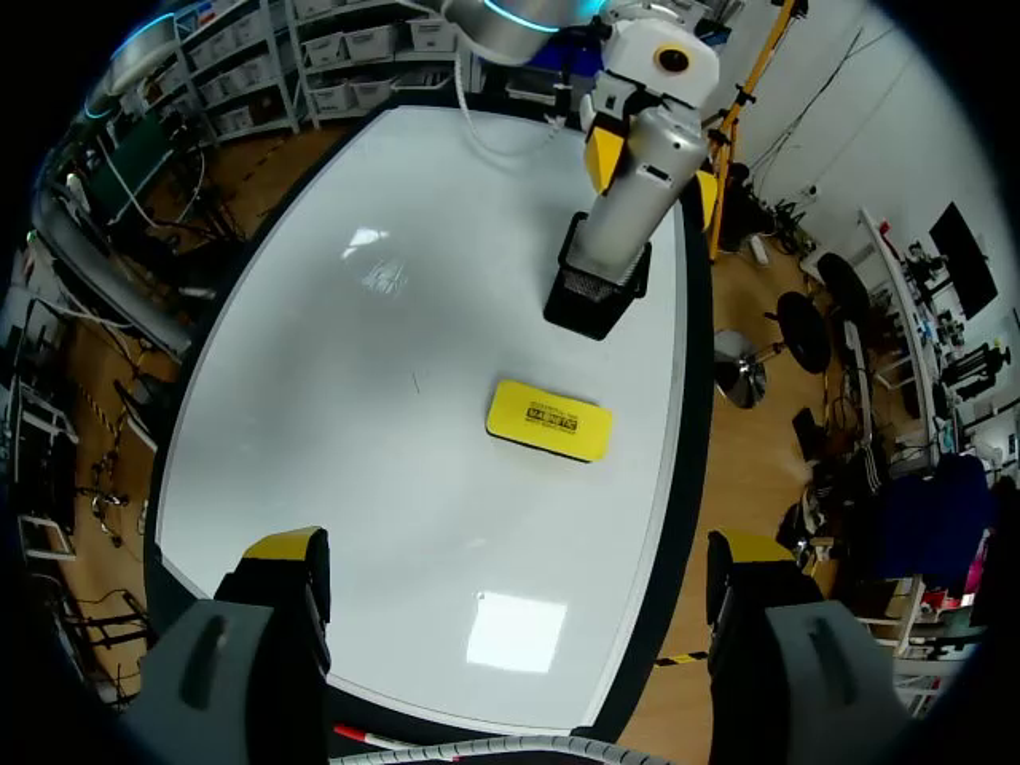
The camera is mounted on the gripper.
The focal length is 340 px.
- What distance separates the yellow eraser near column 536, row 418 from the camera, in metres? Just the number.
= 0.292
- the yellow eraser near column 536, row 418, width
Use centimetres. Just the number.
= 4.8
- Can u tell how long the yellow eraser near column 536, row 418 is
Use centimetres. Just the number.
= 10.7
